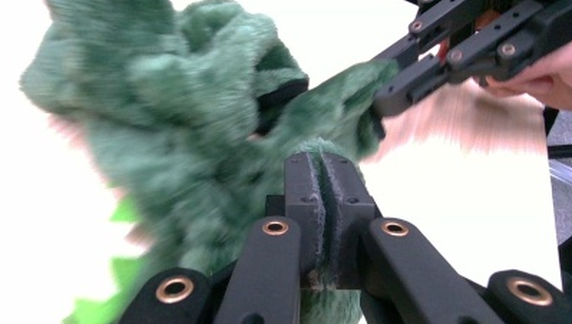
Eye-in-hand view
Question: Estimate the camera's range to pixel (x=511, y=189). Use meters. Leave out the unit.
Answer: 0.217

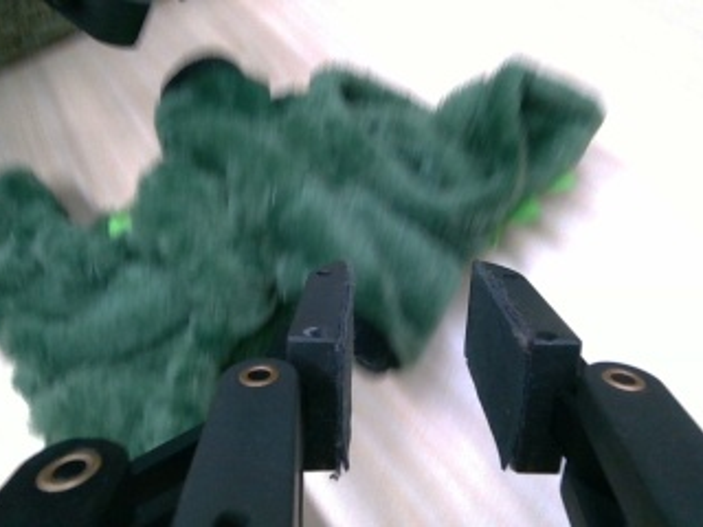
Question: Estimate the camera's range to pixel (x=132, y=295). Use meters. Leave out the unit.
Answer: 0.163

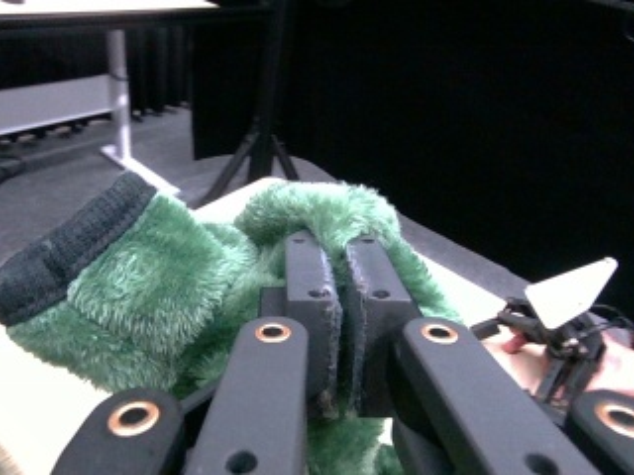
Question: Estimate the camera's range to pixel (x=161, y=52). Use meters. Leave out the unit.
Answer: 2.304

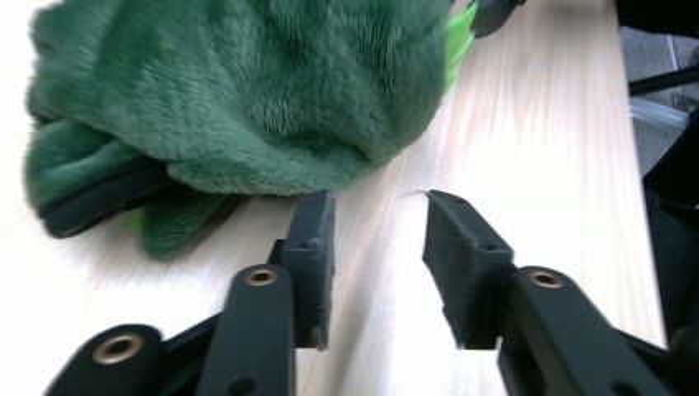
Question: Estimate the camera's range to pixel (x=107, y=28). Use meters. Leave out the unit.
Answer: 0.119

